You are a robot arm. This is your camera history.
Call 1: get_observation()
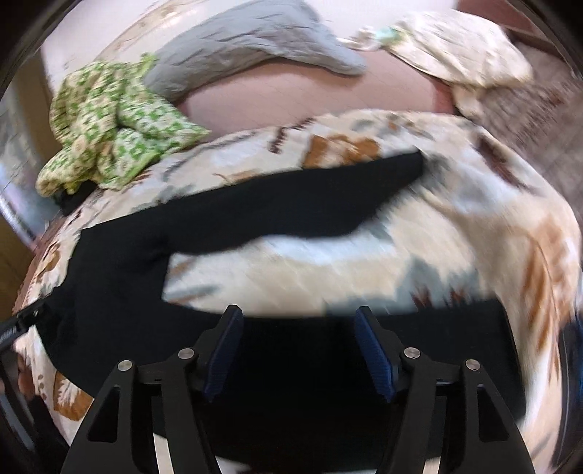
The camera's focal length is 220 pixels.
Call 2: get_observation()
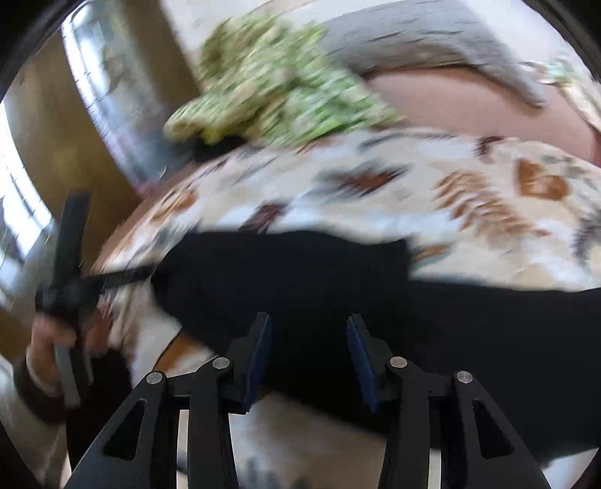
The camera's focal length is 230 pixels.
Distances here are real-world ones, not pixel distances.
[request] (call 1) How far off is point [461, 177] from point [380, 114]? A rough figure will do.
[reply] approx. 279 millimeters
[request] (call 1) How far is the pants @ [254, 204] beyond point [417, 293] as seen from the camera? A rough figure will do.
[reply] approx. 74 millimeters
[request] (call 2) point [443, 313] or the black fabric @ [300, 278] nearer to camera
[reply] point [443, 313]
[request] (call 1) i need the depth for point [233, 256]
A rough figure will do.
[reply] approx. 218 millimeters
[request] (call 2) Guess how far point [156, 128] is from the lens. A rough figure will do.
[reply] approx. 823 millimeters
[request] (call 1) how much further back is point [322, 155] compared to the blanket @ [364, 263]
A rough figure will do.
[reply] approx. 122 millimeters
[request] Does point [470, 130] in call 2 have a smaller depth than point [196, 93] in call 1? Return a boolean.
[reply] true
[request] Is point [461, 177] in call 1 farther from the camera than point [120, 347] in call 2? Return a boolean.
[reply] false
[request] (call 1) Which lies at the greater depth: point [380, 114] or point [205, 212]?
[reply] point [380, 114]
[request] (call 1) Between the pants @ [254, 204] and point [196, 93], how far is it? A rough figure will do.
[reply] approx. 462 millimeters
